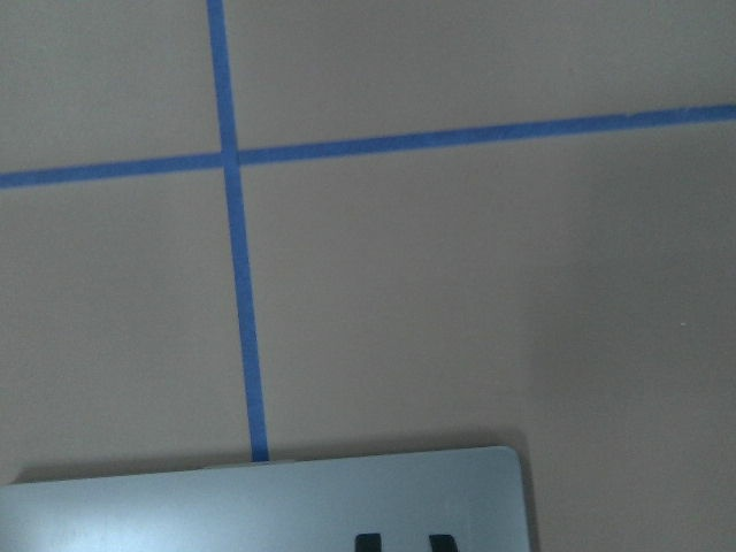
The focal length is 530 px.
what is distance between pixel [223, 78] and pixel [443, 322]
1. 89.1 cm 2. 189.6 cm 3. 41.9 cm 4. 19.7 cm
4

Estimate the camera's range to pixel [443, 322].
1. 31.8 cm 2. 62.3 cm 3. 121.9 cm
1

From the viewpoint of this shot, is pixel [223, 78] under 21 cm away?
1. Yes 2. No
2

